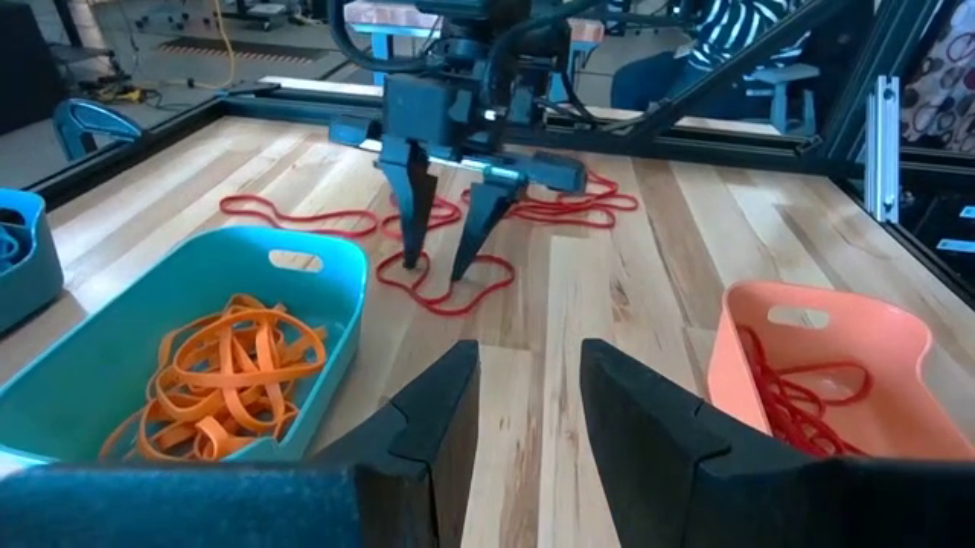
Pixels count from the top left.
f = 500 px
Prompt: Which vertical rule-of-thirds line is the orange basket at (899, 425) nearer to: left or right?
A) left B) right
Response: B

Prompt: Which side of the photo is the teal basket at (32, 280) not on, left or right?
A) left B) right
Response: B

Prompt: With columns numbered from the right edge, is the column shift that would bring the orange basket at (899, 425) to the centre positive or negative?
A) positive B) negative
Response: A

